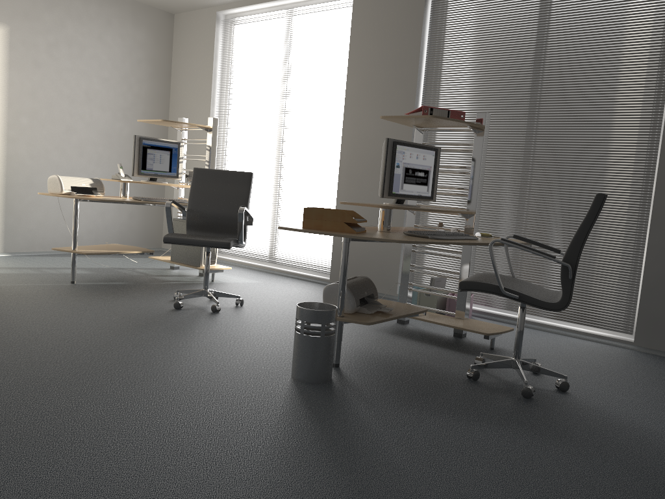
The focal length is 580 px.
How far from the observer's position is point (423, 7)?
5.11 m

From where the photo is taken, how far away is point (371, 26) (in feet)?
17.9

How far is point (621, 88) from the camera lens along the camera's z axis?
421 centimetres

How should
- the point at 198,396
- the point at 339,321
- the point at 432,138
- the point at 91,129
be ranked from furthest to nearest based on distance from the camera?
the point at 91,129 → the point at 432,138 → the point at 339,321 → the point at 198,396

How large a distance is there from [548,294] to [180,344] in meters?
2.08

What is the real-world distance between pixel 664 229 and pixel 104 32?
236 inches

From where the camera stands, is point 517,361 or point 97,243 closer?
point 517,361

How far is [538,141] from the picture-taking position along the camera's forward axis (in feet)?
15.1

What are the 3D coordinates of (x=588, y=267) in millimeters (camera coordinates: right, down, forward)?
(1952, 136, 4388)

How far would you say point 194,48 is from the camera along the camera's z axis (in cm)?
703

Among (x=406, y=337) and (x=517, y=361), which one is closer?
(x=517, y=361)

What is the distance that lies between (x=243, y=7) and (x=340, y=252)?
3.07m

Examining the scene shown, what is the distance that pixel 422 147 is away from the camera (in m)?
3.79

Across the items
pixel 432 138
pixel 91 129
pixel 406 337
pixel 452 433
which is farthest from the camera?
pixel 91 129

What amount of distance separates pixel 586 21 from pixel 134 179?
5.22m

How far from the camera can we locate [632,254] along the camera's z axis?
4201mm

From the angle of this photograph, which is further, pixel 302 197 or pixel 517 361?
pixel 302 197

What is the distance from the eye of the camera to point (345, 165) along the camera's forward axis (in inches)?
224

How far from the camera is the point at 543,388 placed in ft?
10.1

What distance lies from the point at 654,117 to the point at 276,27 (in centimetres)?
405

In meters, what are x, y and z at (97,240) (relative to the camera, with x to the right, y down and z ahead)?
(-2.78, -0.11, 6.81)

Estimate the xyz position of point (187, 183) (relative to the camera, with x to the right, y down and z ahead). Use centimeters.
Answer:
(-141, -64, 558)

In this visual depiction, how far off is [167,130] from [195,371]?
17.0 feet
